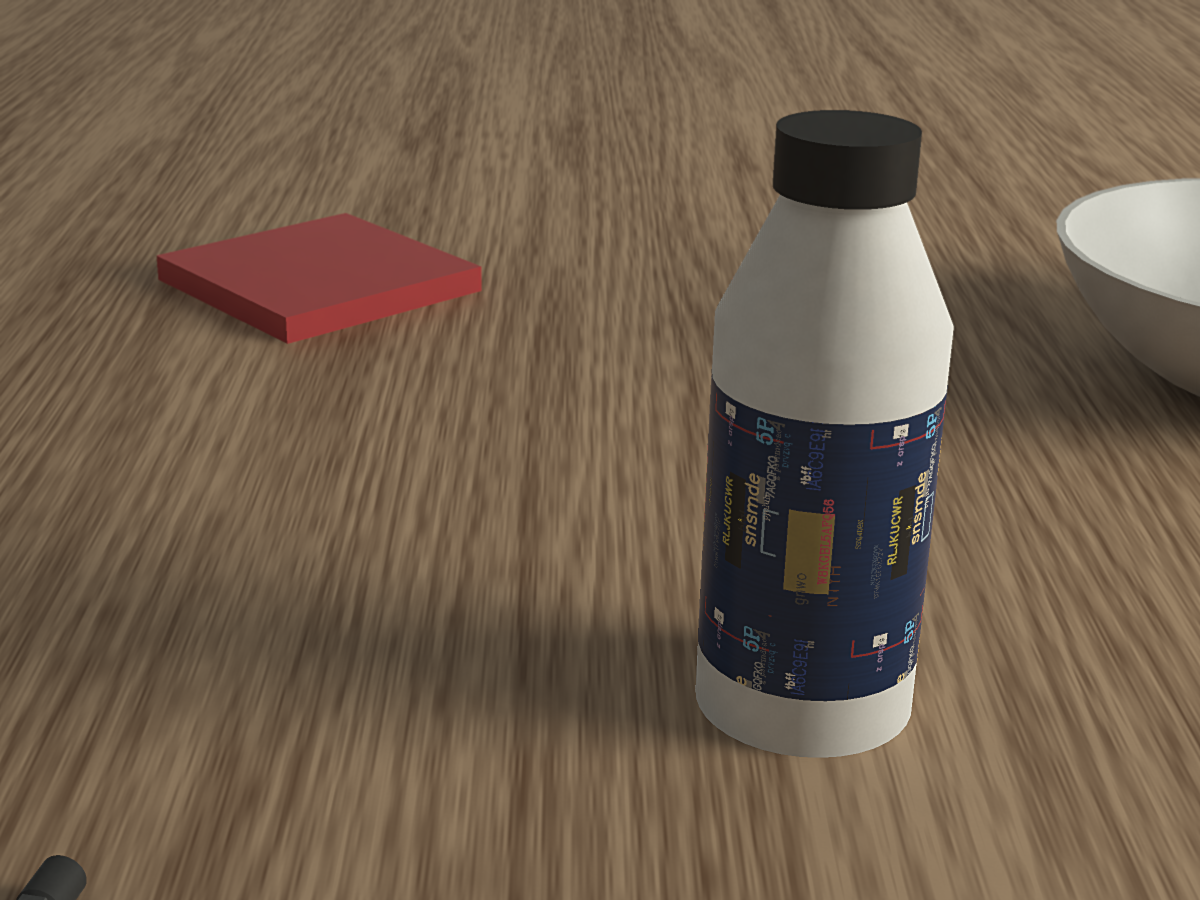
What's the depth of the tile at (318, 276) in this frame?
Answer: 66.7cm
Determine the distance from the tile at (318, 276) to the bottle at (823, 449).
Answer: 33.5cm
Check whether the distance from the camera to the bottle at (823, 449) is below 29cm. True or false?
Answer: False
How far off is the surface at (832, 211) from the surface at (885, 728)?
Answer: 12.1cm
What depth does the camera see the surface at (864, 217) at?
Answer: 36.7cm
camera to the surface at (885, 728) distance pls
Answer: 41.0cm
